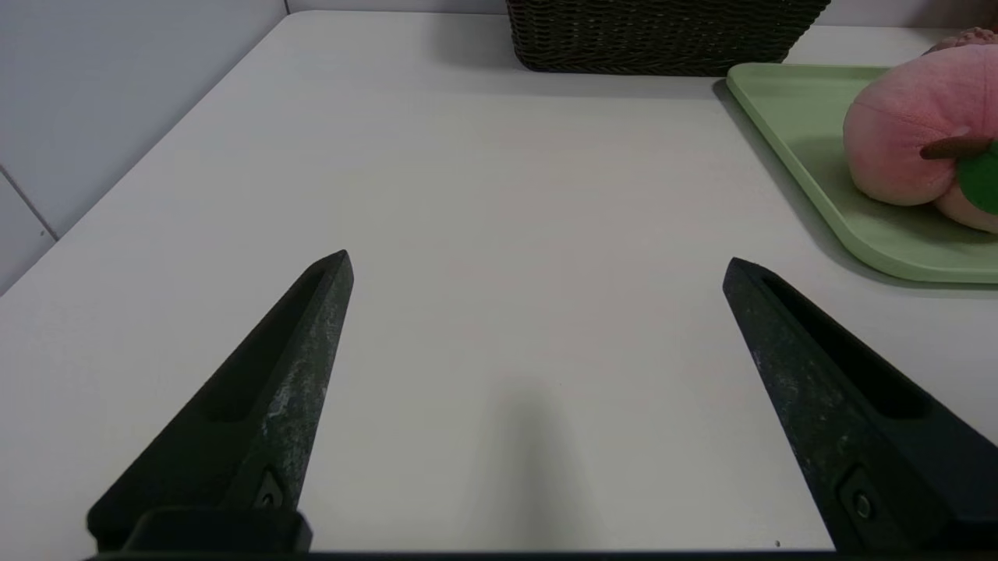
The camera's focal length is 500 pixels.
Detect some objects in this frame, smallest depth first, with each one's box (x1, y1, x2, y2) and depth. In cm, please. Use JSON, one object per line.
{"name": "pink plush peach", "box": [844, 44, 998, 233], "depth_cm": 26.3}
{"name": "green tray", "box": [727, 63, 998, 283], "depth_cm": 39.2}
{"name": "black wicker basket", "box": [507, 0, 830, 76], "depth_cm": 41.3}

